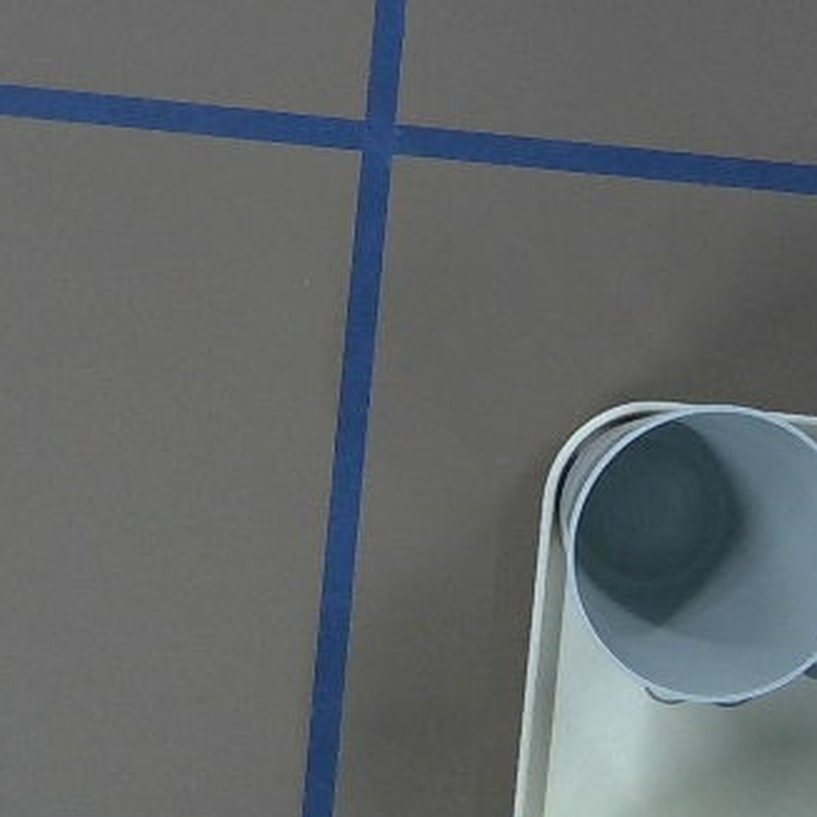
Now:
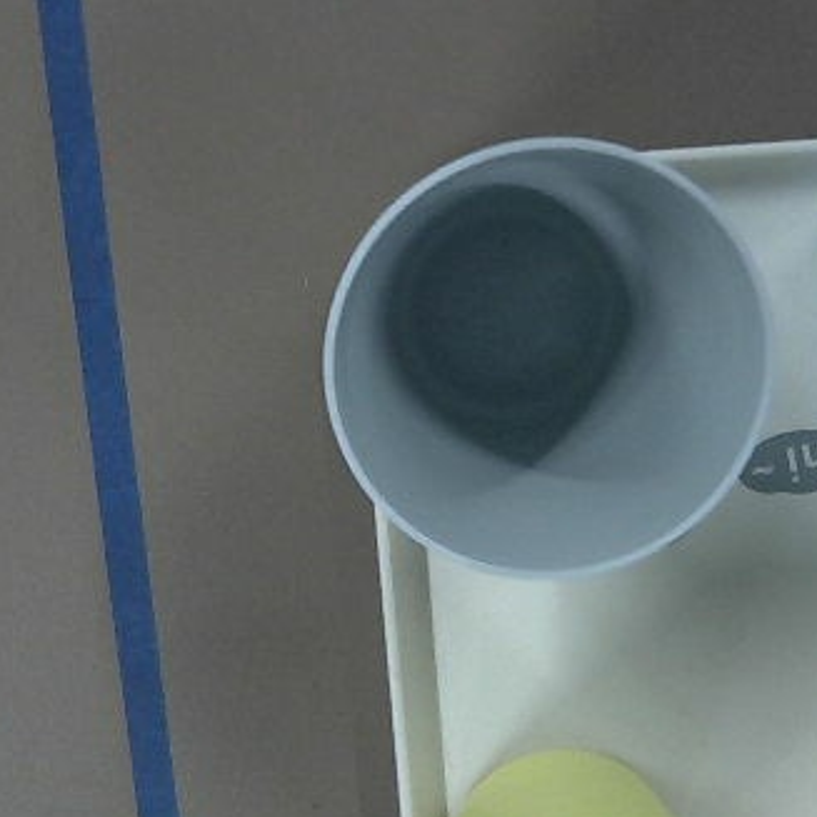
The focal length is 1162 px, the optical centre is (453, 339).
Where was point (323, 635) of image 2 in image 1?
[466, 732]
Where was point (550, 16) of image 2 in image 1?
[708, 304]
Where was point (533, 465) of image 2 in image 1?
[662, 624]
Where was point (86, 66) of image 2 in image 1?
[377, 283]
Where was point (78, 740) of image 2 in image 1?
[264, 785]
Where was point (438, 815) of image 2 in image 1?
out of view
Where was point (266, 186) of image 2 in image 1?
[487, 388]
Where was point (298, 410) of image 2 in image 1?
[480, 556]
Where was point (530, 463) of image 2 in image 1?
[659, 622]
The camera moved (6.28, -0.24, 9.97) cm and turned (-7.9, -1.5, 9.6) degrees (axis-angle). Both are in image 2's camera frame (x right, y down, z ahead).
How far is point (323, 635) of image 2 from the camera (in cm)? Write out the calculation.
In image 1: (466, 732)
Lens distortion: small
Corrected for the turn = (466, 732) rotated by (7.9, 1.5, -9.6) degrees = (545, 552)
Parallax in x = 545 - 323 = 222 px
Pixels from centre = 545 - 453 = 92 px
Depth = (focal length · move right - pixels from centre · move ahead) / parallax = (1162 · 6.28 - 92 · 9.97) / 222 = (7297.36 - 917.24) / 222 = 6380.12 / 222 = 28.7 cm
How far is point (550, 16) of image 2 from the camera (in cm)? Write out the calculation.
In image 1: (708, 304)
Lens distortion: small
Corrected for the turn = (708, 304) rotated by (7.9, 1.5, -9.6) degrees = (721, 96)
Parallax in x = 721 - 550 = 171 px
Pixels from centre = 721 - 453 = 268 px
Depth = (focal length · move right - pixels from centre · move ahead) / parallax = (1162 · 6.28 - 268 · 9.97) / 171 = (7297.36 - 2671.96) / 171 = 4625.4 / 171 = 27.0 cm
